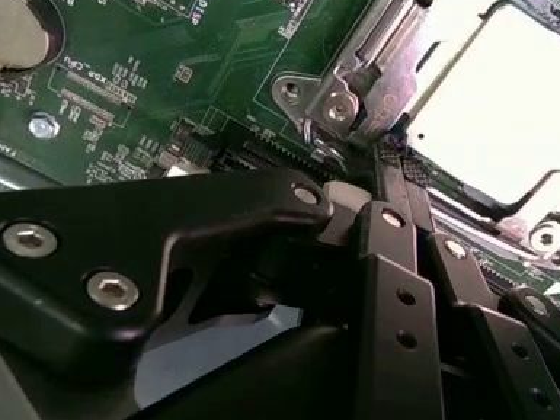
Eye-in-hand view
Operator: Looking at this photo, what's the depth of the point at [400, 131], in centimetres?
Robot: 14.5 centimetres
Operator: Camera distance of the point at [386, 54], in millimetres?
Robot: 135 millimetres
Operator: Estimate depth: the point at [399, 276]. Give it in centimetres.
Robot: 9.8 centimetres
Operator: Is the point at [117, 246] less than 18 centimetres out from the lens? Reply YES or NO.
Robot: YES
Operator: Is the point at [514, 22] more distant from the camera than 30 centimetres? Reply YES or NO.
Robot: NO
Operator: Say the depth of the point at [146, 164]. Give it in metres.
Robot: 0.169 metres
